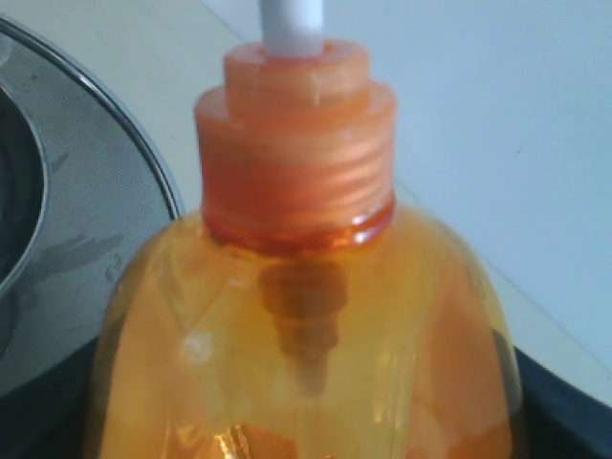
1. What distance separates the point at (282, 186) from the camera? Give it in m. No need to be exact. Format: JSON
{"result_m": 0.32}
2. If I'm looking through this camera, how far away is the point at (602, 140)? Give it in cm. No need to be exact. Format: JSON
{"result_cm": 33}
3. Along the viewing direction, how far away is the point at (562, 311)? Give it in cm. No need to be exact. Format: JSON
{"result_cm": 44}
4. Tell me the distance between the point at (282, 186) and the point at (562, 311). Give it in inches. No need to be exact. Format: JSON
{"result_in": 12}
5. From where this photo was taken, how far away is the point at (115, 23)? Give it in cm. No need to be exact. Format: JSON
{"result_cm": 33}
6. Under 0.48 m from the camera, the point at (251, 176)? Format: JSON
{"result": true}
